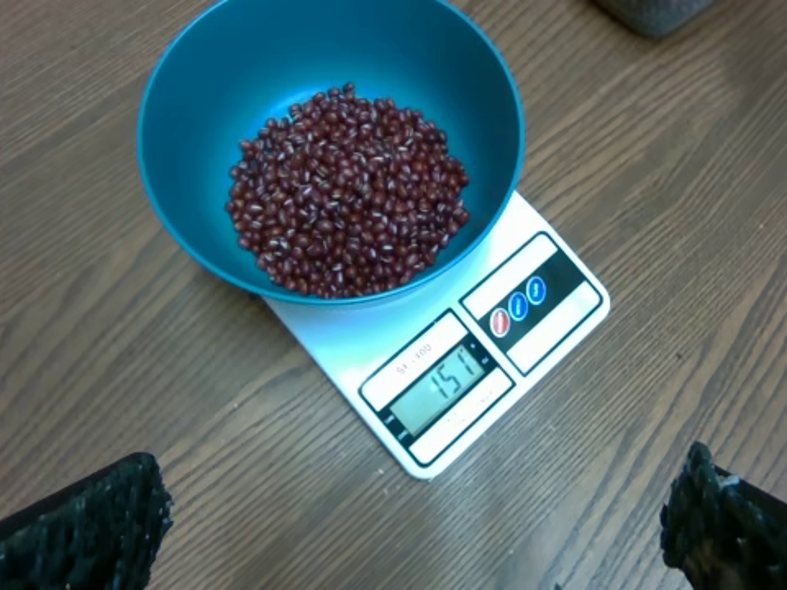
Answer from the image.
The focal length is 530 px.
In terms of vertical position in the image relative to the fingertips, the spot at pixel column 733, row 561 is further down.
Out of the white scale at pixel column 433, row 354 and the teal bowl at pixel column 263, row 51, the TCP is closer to the white scale.
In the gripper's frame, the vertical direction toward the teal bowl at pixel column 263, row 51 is up.
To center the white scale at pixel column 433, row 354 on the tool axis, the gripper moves 4 mm right and 83 mm down.
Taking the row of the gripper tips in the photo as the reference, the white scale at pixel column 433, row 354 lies above it.
